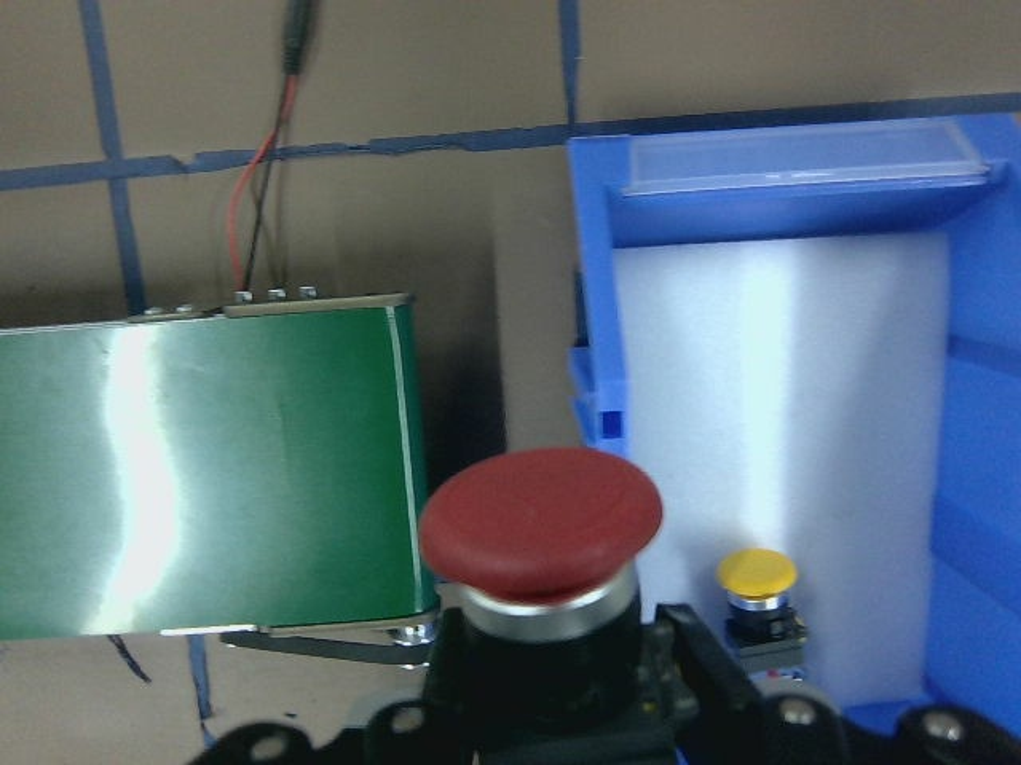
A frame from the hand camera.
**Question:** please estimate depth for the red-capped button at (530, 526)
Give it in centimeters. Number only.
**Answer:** 13.2

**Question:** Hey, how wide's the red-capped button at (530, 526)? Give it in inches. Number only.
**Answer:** 1.7

